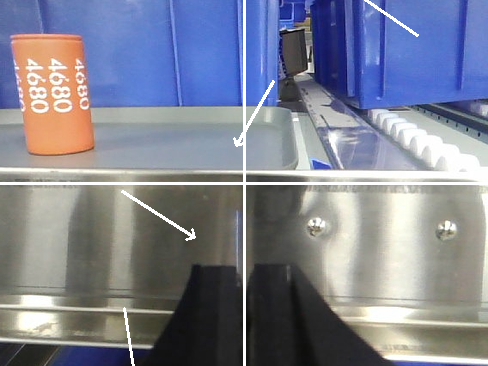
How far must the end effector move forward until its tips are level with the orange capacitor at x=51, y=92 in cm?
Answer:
Depth-wise, along the approach, the orange capacitor at x=51, y=92 lies in front of the fingers by 19.0 cm.
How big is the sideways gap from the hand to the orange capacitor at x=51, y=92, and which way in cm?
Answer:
For the fingers to line up with the orange capacitor at x=51, y=92, the hand should shift 12.5 cm to the left.
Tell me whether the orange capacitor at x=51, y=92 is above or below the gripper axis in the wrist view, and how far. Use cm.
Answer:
Seen from the wrist camera, the orange capacitor at x=51, y=92 sits off the gripper axis vertically, at 2.1 cm up.
